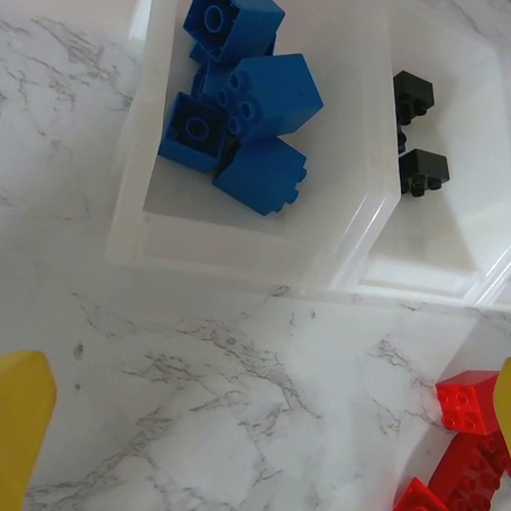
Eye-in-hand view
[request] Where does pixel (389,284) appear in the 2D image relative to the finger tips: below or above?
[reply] above
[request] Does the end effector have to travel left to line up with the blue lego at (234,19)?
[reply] yes
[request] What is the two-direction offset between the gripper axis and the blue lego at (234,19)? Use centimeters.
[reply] left 2.2, up 6.0
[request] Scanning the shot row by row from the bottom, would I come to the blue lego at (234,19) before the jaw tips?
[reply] no
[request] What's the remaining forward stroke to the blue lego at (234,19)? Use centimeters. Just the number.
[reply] 18.5
